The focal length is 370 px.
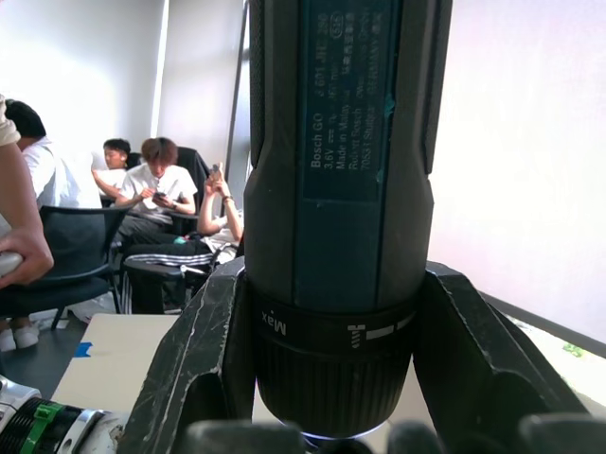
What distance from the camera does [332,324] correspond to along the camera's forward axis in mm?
69

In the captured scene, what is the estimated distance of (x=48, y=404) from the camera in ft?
1.018

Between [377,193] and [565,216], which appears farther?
[565,216]

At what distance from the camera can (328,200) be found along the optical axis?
64 millimetres

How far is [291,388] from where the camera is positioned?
7.8 centimetres

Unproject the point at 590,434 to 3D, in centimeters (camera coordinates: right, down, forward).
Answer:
(3.8, 2.8, 4.9)

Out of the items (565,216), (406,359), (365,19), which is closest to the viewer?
(365,19)

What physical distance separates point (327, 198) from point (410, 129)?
1.8cm

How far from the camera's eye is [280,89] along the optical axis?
0.061m

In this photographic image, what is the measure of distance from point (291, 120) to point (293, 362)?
0.046 meters

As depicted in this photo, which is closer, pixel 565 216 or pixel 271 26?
pixel 271 26

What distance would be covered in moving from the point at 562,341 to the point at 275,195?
3.310 feet

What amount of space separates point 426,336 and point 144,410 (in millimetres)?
55

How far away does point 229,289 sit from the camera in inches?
2.80

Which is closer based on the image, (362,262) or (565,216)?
(362,262)

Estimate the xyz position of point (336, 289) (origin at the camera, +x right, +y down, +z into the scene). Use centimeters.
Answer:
(0.5, 1.2, 6.8)

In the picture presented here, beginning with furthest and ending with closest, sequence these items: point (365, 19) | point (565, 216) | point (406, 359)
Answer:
point (565, 216)
point (406, 359)
point (365, 19)

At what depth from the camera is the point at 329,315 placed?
2.70 inches

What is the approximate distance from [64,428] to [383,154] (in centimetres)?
36.1

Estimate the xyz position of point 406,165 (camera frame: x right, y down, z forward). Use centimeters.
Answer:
(1.7, -1.0, 6.3)

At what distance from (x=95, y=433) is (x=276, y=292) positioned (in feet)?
1.084

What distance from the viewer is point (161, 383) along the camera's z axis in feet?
0.188

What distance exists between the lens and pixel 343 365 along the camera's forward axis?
0.073 m
